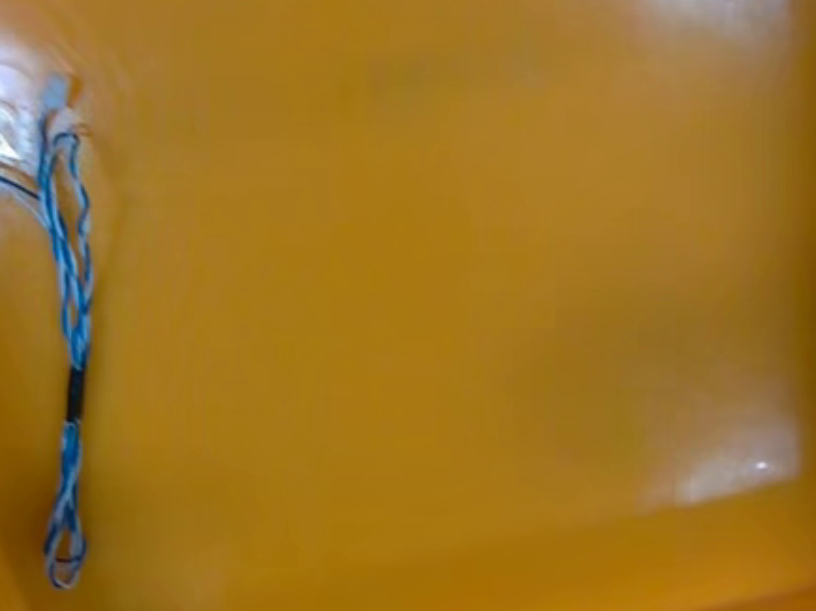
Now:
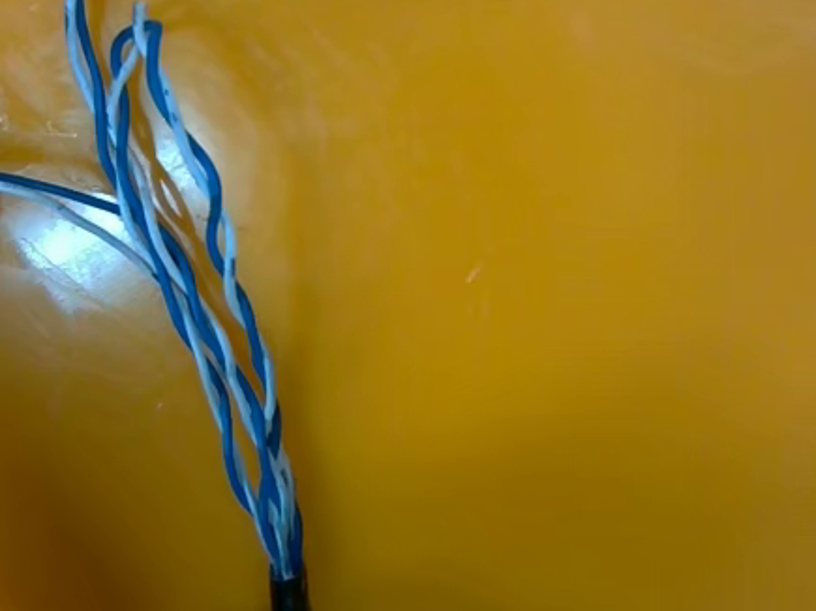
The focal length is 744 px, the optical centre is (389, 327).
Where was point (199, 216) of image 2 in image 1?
[77, 212]
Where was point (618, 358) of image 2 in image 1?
[234, 304]
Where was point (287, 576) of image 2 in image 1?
[78, 369]
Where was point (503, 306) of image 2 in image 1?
[193, 274]
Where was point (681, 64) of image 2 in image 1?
[271, 202]
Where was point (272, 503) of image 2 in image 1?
[79, 336]
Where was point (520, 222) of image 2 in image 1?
[205, 244]
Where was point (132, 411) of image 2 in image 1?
[22, 285]
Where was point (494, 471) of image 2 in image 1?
[178, 340]
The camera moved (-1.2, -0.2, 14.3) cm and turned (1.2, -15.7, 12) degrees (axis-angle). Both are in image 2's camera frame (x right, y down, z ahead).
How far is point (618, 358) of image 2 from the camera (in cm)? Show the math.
In image 1: (234, 304)
Lens distortion: small
Without the rotation = (234, 304) rotated by (-1.2, 15.7, -12) degrees = (439, 331)
Parallax in x = 439 - 618 = -179 px
Pixels from centre = 439 - 389 = 50 px
Depth = (focal length × move right - pixels from centre × move ahead) / parallax = (744 × (-1.2) - 50 × 14.3) / (-179) = (-892.8 - 715) / (-179) = -1607.8 / (-179) = 9.0 cm
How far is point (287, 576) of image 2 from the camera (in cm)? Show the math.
In image 1: (78, 369)
Lens distortion: small
Without the rotation = (78, 369) rotated by (-1.2, 15.7, -12) degrees = (312, 420)
Parallax in y = 420 - 576 = -156 px
Pixels from centre = 420 - 327 = 93 px
Depth = (focal length × move down - pixels from centre × move ahead) / parallax = (744 × (-0.2) - 93 × 14.3) / (-156) = (-148.8 - 1329.9) / (-156) = -1478.7 / (-156) = 9.5 cm
